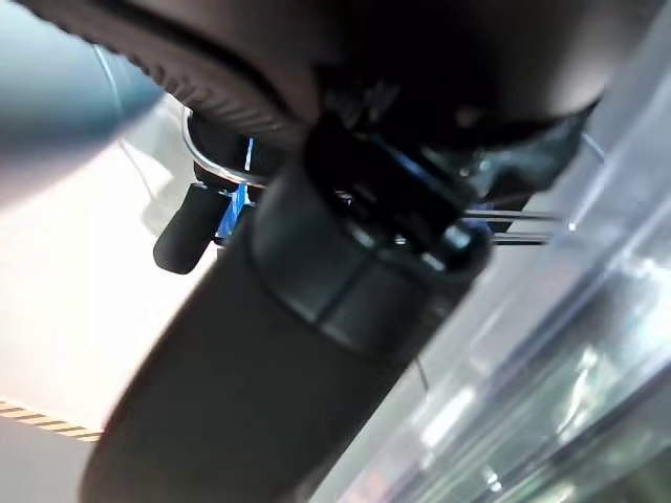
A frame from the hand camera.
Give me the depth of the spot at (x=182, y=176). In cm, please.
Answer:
Approx. 53.7 cm
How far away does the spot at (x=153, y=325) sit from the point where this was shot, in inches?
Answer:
Approx. 28.6 in
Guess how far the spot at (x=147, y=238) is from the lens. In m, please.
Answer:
Approx. 0.599 m
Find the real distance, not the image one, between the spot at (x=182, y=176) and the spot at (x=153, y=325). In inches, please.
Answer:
Approx. 14.9 in
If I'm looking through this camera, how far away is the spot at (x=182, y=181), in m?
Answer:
Approx. 0.542 m
